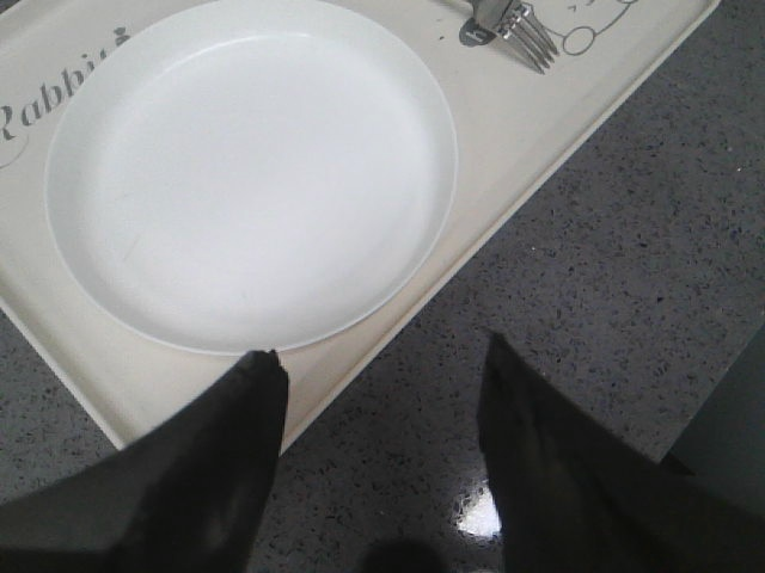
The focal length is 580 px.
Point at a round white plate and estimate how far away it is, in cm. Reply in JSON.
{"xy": [251, 173], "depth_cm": 28.1}
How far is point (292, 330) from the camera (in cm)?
24.7
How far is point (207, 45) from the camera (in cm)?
30.3
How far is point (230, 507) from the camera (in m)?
0.09
